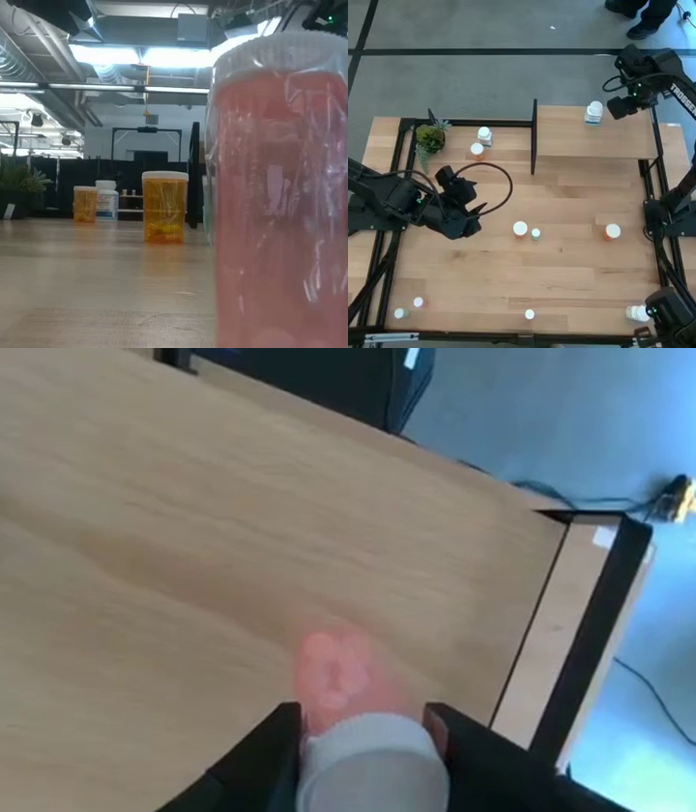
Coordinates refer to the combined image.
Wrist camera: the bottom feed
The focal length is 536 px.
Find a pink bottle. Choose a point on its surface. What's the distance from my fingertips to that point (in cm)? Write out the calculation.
Where the fingertips would meet: at (362, 723), depth ≈ 10.9 cm
Pink bottle: at (351, 749), depth ≈ 8.1 cm
Forward = object depth - fingertip depth = 8.1 - 10.9 = -2.8 cm
Right of the fingertips ≈ -0.4 cm
Down from the fingertips ≈ -0.1 cm
Straight-line distance = √(forward² + right² + down²) = √((-2.8)² + (-0.4)² + (-0.1)²) = 2.8 cm
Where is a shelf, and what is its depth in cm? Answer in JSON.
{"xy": [113, 586], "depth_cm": 15.3}
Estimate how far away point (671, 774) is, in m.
1.432
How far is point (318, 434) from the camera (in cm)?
15.6
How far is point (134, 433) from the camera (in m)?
0.145
